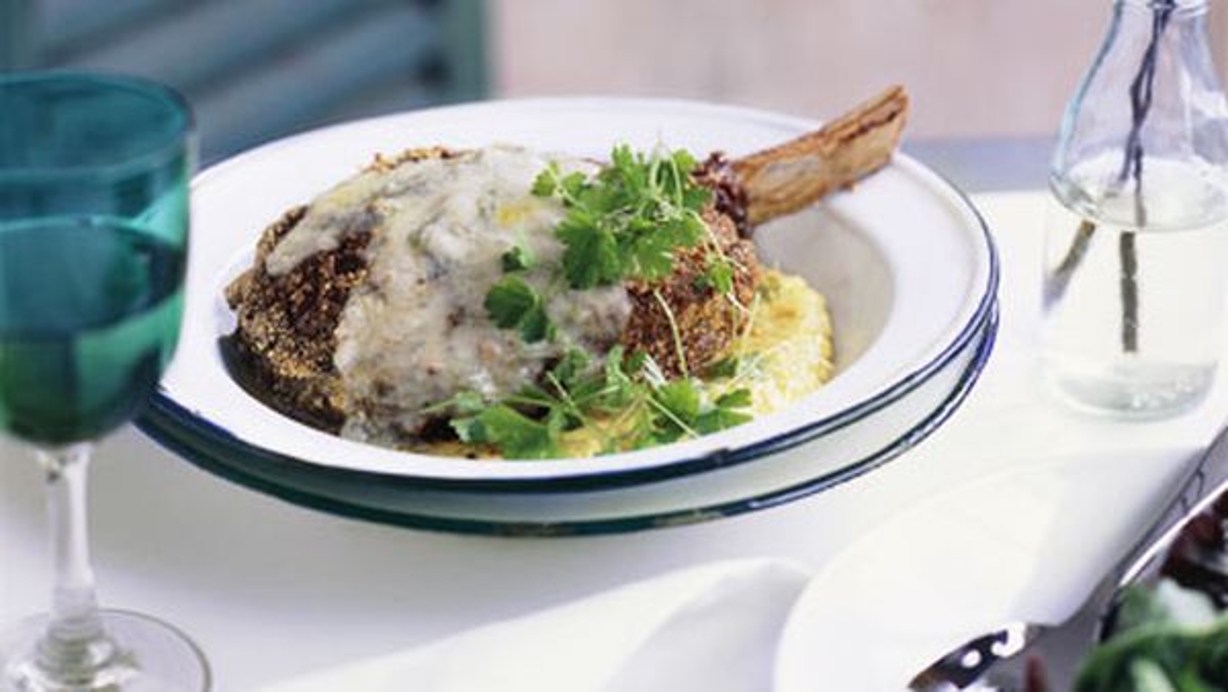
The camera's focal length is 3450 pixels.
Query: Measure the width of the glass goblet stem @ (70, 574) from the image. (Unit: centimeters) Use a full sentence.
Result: The real width of the glass goblet stem @ (70, 574) is roughly 1.0 cm.
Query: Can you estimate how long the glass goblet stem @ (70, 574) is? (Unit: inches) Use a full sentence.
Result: Lengthwise, the glass goblet stem @ (70, 574) comes in at around 2.4 in.
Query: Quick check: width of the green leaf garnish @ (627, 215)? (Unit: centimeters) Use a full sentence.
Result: A grasp on the green leaf garnish @ (627, 215) requires a jaw opening of about 4.7 cm.
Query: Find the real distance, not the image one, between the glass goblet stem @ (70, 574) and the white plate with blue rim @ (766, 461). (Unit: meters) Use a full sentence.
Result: Measured in 3D, the distance from the glass goblet stem @ (70, 574) to the white plate with blue rim @ (766, 461) is 0.198 m.
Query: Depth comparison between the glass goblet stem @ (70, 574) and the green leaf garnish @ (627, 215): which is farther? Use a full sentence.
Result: In terms of distance to the camera, between the glass goblet stem @ (70, 574) and the green leaf garnish @ (627, 215) the larger belongs to the green leaf garnish.
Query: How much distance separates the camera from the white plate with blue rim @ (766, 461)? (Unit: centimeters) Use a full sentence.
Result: From the viewpoint of this photo, the white plate with blue rim @ (766, 461) is 97.0 cm away.
